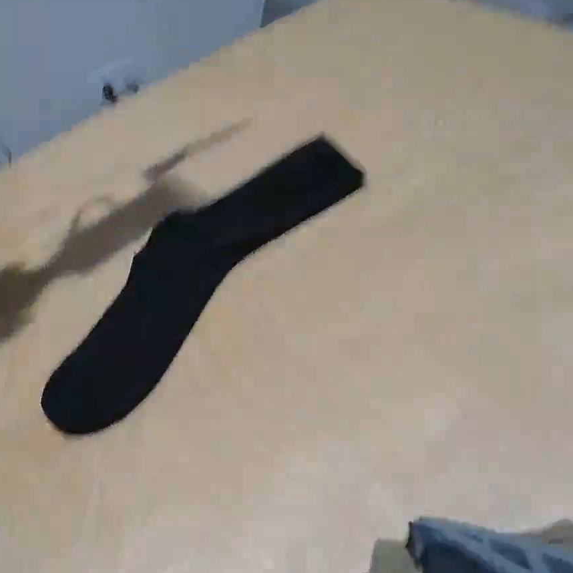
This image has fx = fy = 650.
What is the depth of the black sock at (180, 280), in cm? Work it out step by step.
True size ≈ 28.5 cm
Endpoints: (45, 414), (326, 138)
Apparent size = √((326 - 45)² + (414 - 138)²) = 394 px
Distance from the camera = focal length × true size / apparent size = 650 × 28.5 / 394 = 47.0 cm
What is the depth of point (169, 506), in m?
0.33
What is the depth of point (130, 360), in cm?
41.7
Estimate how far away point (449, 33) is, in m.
0.58
